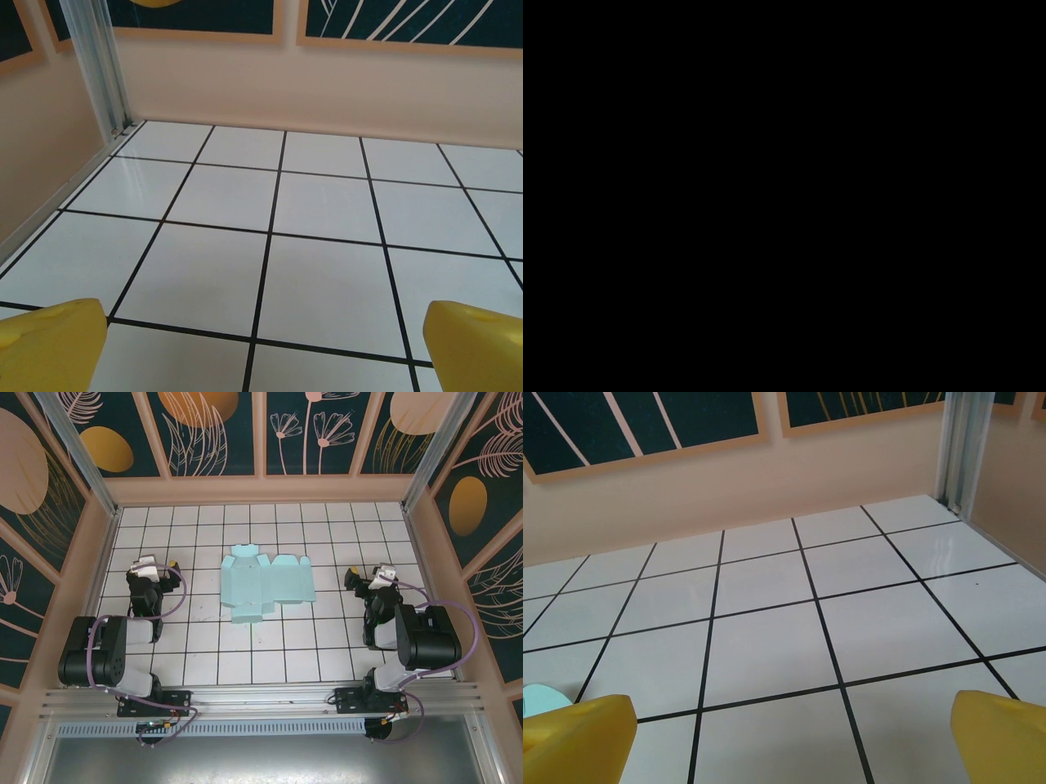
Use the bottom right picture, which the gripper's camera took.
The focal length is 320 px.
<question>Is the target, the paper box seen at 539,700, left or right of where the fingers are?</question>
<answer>Left, that's it.</answer>
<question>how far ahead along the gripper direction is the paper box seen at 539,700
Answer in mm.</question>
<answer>The paper box seen at 539,700: 107 millimetres.</answer>
